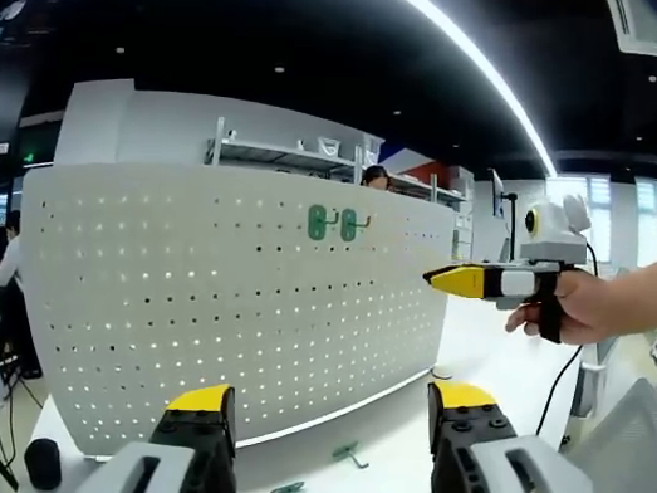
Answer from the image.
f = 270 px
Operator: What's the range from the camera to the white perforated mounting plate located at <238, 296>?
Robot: 0.287 m
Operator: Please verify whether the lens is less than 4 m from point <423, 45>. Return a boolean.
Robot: true
